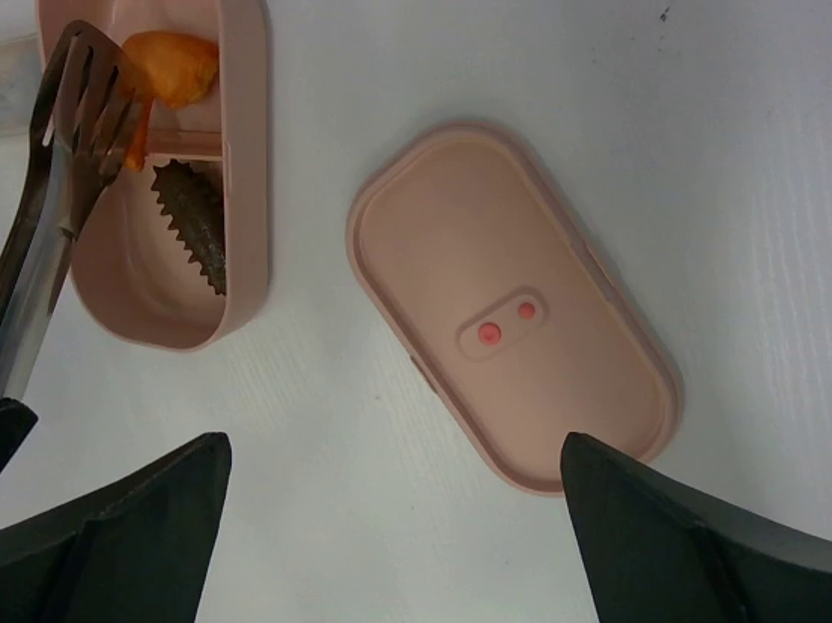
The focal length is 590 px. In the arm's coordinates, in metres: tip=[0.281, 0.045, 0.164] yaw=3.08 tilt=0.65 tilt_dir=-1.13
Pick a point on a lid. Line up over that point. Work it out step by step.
Lid: at (515, 301)
Where the gripper would land: (504, 318)
Offset right in the picture ≈ 0.004 m
Offset up in the picture ≈ 0.009 m
Picture right, in the arm's axes = (cos(yaw), sin(yaw)) = (cos(3.08), sin(3.08)) = (-0.998, 0.062)
Picture up, in the arm's axes = (-sin(yaw), cos(yaw)) = (-0.062, -0.998)
Move = offset right × picture right + offset up × picture up = 0.004 × (-0.998, 0.062) + 0.009 × (-0.062, -0.998) = (-0.005, -0.009) m
Goal = tip + move = (0.281, 0.045) + (-0.005, -0.009) = (0.276, 0.036) m
Length of the move = √((-0.005)² + (-0.009)²) = 0.010 m
Lined up to begin with (within 0.02 m)? 0.010 < 0.02, so yes
